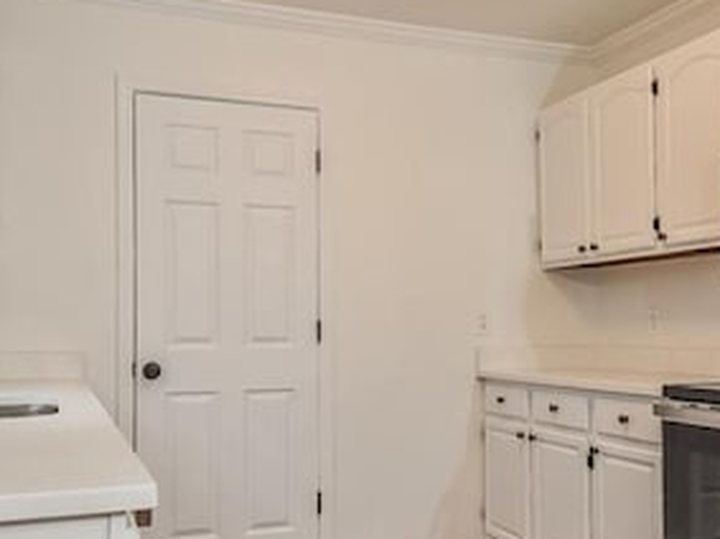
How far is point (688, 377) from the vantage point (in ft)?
11.3

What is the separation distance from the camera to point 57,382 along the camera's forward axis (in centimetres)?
331

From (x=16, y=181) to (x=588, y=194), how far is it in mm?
2351

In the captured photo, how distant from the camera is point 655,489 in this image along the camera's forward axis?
111 inches

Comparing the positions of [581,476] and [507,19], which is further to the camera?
[507,19]

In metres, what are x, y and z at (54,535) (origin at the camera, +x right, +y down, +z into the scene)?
(-0.37, 0.32, 1.05)

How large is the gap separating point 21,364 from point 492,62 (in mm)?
2530

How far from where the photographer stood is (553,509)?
3402 millimetres

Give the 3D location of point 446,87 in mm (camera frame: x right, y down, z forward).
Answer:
(418, -852, 4175)

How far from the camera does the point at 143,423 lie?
11.8 ft

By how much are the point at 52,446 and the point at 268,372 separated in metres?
2.35

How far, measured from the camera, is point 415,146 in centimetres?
411

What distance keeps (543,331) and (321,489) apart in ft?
4.38

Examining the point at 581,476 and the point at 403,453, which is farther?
the point at 403,453

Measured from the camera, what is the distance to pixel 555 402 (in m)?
3.42

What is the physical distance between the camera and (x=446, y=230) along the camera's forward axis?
412 centimetres

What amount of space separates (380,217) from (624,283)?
1.20m

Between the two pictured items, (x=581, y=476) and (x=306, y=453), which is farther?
(x=306, y=453)

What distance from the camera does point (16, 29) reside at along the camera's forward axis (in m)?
3.56

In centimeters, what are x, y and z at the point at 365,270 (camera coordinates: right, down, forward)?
(3, 1, 398)

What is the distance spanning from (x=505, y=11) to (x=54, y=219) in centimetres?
211
